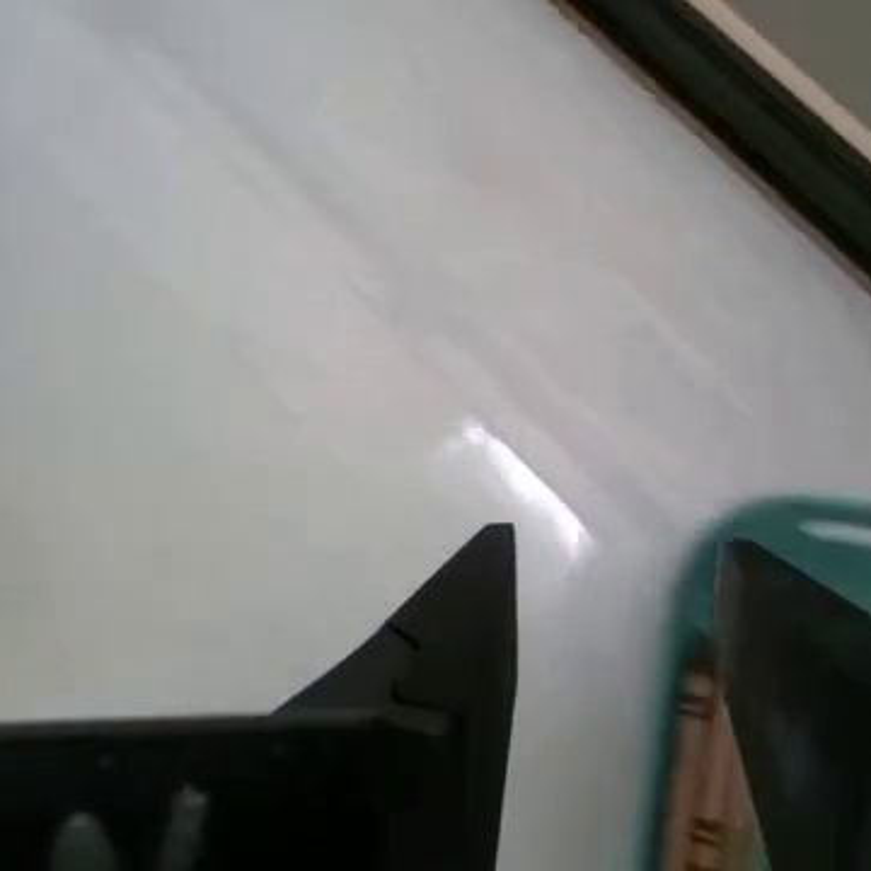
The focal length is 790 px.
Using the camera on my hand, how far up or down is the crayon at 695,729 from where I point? down: 97 millimetres
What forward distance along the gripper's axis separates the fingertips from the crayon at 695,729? 81 millimetres
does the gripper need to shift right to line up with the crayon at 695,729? yep
